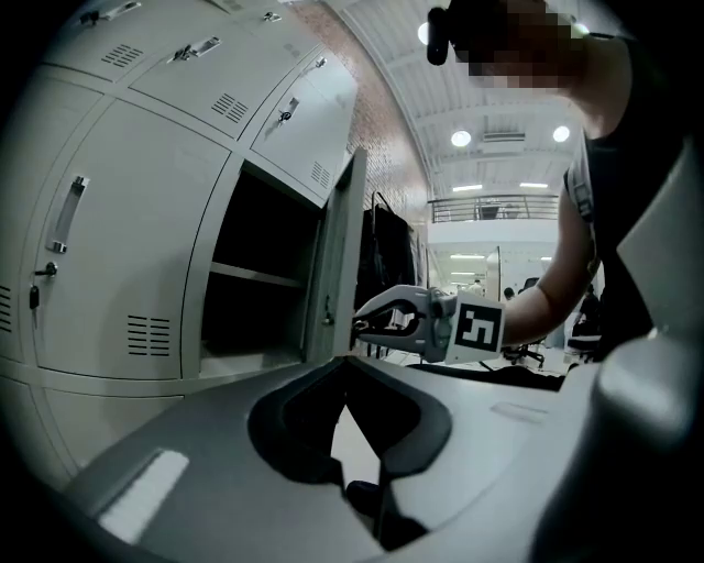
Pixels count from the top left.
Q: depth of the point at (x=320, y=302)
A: Close to 33.8 centimetres.
